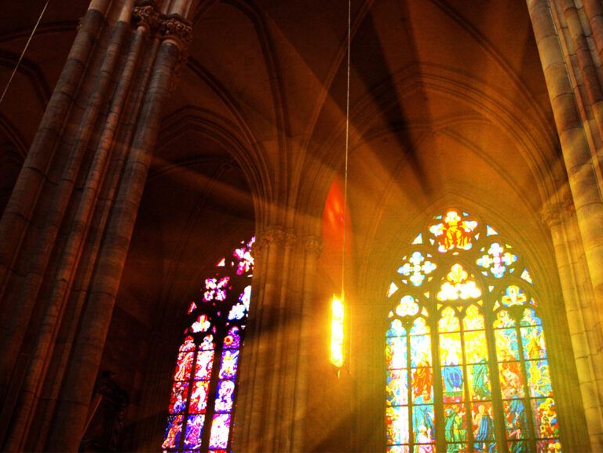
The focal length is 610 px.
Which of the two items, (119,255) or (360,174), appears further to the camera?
(360,174)

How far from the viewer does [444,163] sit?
16.1m

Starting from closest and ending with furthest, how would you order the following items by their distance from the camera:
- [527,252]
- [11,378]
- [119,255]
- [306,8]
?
[11,378]
[119,255]
[306,8]
[527,252]

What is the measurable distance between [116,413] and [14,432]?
9.76m

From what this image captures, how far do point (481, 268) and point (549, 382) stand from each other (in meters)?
3.33

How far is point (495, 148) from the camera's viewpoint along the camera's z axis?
595 inches

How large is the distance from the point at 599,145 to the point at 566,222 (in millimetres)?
6822

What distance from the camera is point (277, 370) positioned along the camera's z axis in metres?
11.5

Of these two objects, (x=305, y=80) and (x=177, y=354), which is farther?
(x=177, y=354)

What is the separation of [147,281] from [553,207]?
10861 mm

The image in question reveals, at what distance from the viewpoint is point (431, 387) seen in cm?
1430

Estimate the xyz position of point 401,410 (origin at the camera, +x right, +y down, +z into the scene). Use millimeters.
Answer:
(2336, 4274, 14221)

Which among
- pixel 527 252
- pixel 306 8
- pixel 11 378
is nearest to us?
pixel 11 378

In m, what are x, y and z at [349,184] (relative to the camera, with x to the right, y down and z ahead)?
(1.26, -1.11, 16.17)

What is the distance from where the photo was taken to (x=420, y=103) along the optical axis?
14.5 meters

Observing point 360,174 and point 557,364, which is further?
point 360,174

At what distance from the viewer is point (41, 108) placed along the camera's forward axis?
45.5 ft

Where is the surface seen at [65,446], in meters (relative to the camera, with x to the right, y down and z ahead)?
(-2.01, 1.87, 5.37)

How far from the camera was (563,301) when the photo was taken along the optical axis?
45.2ft

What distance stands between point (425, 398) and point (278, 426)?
15.3ft

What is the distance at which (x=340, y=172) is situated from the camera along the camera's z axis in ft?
49.4

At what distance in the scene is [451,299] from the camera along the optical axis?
15.4 meters

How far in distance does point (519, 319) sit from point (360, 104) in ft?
21.0
